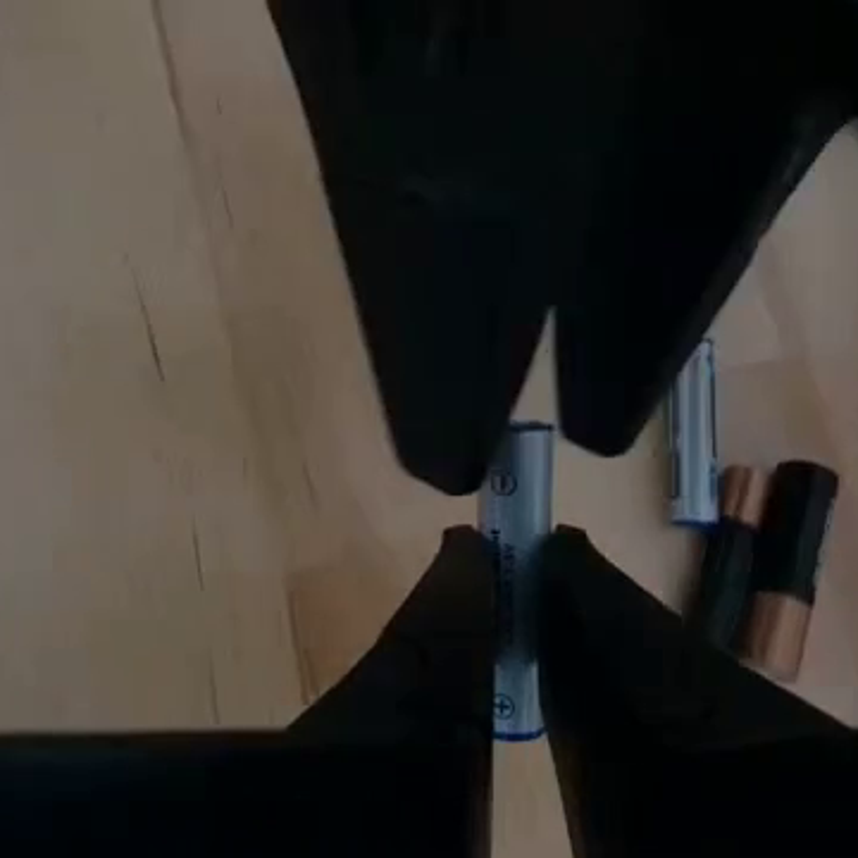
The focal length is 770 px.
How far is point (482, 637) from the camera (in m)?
0.074
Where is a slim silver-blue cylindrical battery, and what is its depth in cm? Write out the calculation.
Position in the image: (511, 515)
Opposite edges: (507, 740), (518, 423)
Size in pixels = sqrt((518 - 507)**2 + (740 - 423)**2) = 317 px
True size ~ 4.0 cm
Depth = focal length * true size / size in pixels = 770 * 4.0 / 317 = 9.7 cm
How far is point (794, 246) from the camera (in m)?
0.202
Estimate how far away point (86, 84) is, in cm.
15.2
